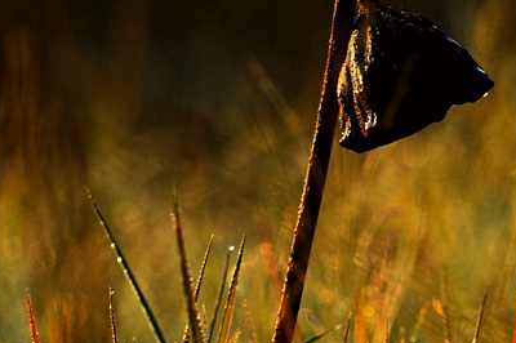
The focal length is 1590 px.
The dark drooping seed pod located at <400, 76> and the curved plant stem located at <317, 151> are 7.6 cm apart.
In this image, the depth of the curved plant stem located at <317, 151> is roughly 87.8 cm.
